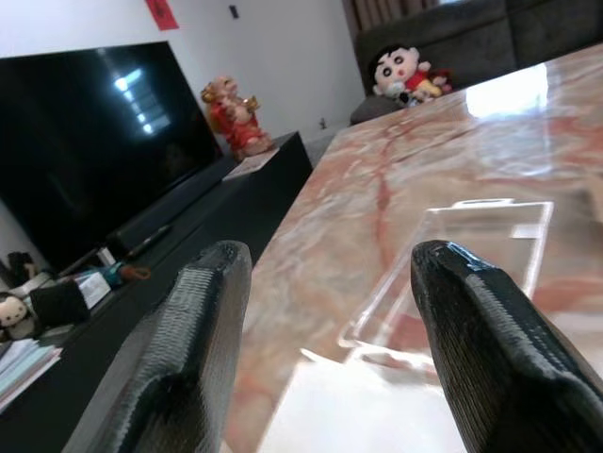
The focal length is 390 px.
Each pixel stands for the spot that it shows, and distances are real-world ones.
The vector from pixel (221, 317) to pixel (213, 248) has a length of 0.023 m.
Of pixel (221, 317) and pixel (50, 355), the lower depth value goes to pixel (221, 317).
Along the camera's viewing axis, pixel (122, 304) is 0.960 m out.
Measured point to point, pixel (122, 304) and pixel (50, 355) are 0.200 m apart.
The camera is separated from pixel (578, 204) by 0.310 m.
